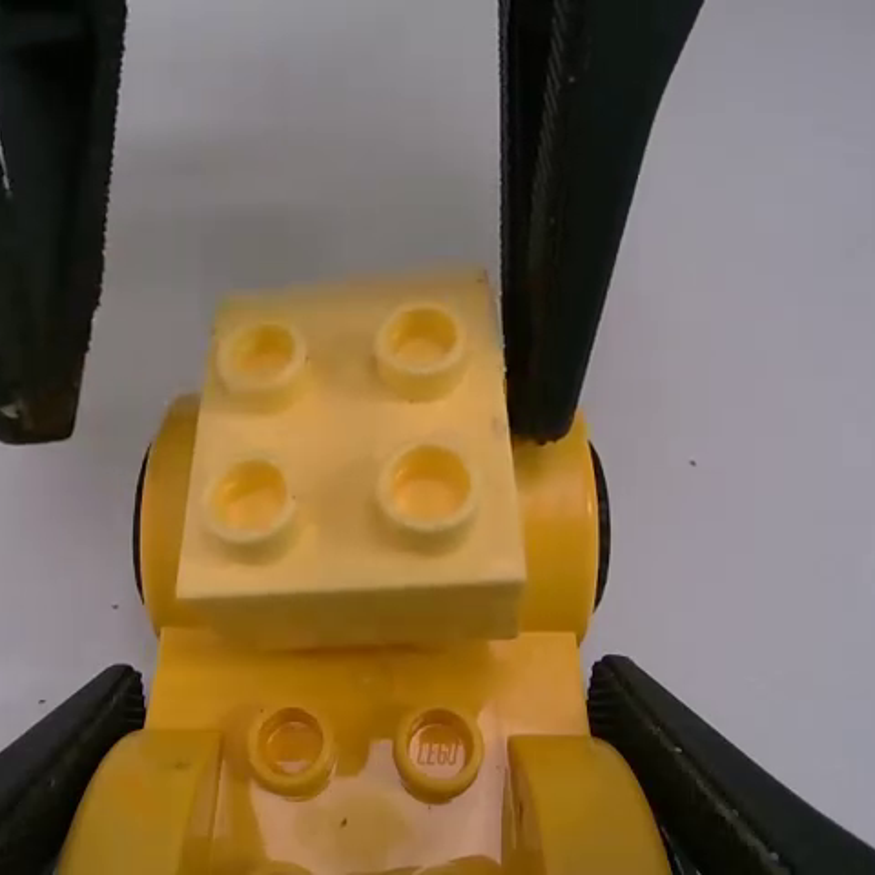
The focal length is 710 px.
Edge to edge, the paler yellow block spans 3.2 cm.
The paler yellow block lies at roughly 7.0 cm from the camera.
